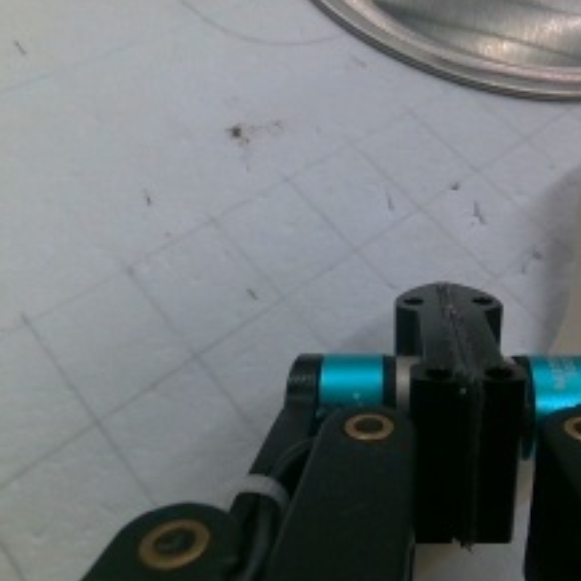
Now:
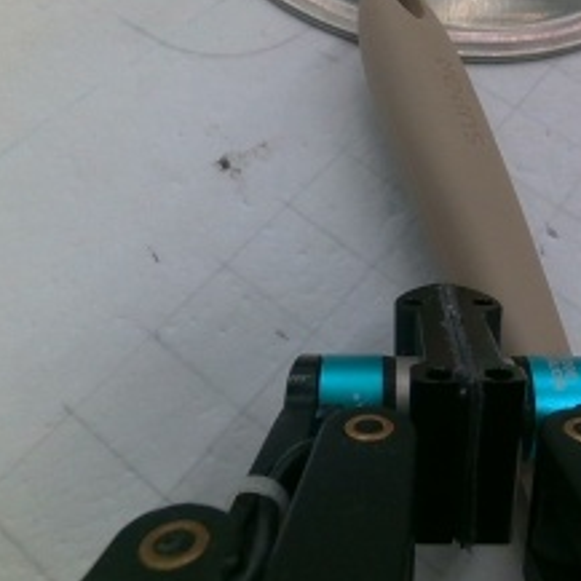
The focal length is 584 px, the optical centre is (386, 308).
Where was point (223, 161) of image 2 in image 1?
[235, 130]
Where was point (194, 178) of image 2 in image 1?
[203, 138]
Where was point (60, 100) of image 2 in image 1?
[96, 48]
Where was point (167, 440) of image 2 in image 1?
[114, 368]
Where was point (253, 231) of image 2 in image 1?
[247, 196]
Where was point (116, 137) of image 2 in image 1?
[140, 89]
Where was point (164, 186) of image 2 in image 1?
[174, 140]
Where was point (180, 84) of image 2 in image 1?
[212, 56]
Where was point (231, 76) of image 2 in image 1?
[262, 59]
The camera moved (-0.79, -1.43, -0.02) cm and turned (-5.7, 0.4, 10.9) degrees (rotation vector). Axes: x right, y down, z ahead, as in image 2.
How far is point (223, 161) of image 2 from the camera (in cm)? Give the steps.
In image 1: (235, 130)
Lens distortion: small
With the camera's turn undone = (235, 130) rotated by (5.7, -0.4, -10.9) degrees = (188, 98)
Parallax in y = 98 - 161 = -63 px
Pixels from centre = 98 - 308 = -210 px
Depth = (focal length * move down - pixels from centre * move ahead) / parallax = (584 * (-1.43) - (-210) * (-0.02)) / (-63) = (-835.12 - 4.2) / (-63) = -839.32 / (-63) = 13.3 cm
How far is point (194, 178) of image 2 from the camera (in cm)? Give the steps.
In image 1: (203, 138)
Lens distortion: small
With the camera's turn undone = (203, 138) rotated by (5.7, -0.4, -10.9) degrees = (157, 113)
Parallax in y = 113 - 178 = -65 px
Pixels from centre = 113 - 308 = -195 px
Depth = (focal length * move down - pixels from centre * move ahead) / parallax = (584 * (-1.43) - (-195) * (-0.02)) / (-65) = (-835.12 - 3.9) / (-65) = -839.02 / (-65) = 12.9 cm
